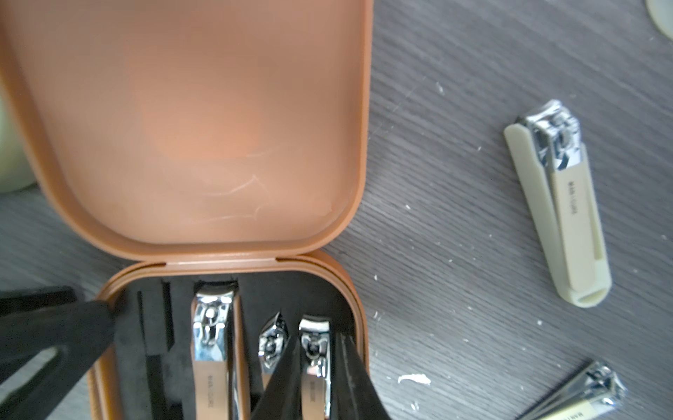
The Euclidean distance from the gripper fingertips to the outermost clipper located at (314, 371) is 1.0 centimeters.
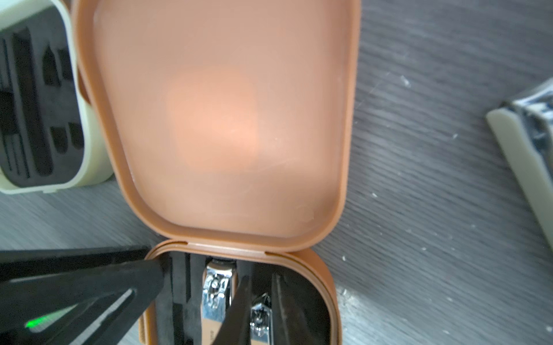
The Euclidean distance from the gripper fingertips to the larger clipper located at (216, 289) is 2.7 centimeters.
